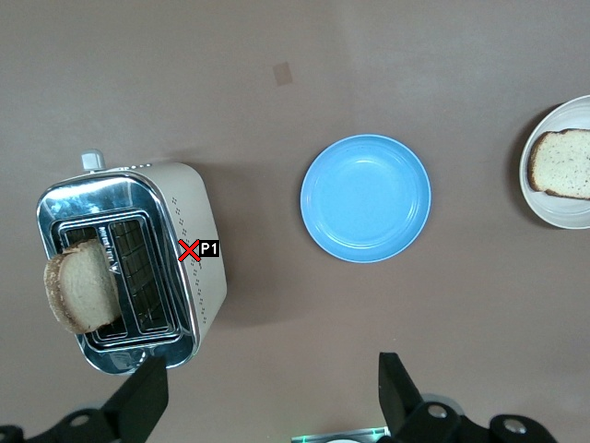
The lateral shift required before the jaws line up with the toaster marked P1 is five inches left.
